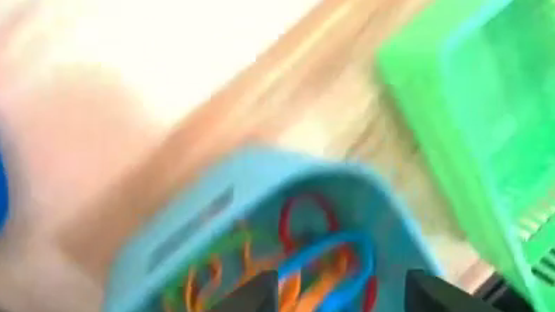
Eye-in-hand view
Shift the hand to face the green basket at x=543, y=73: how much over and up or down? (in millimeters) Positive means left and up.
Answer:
[-109, +41]
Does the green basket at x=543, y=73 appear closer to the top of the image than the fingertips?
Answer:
yes
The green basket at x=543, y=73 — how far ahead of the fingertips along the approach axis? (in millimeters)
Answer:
139
